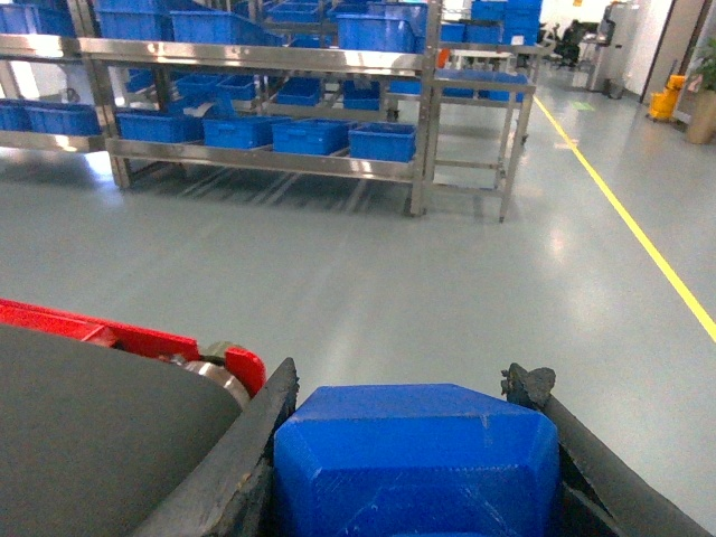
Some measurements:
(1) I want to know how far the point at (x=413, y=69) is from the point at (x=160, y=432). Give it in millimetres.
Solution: About 2259 millimetres.
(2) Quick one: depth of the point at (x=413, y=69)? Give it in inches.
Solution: Roughly 88.8 inches.
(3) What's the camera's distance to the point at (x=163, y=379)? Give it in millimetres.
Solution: 412 millimetres.
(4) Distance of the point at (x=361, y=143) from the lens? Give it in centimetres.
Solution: Approximately 252.9 centimetres.
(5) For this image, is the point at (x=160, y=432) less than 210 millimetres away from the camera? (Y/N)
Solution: N.
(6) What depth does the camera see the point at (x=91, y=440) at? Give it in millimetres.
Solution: About 346 millimetres from the camera.
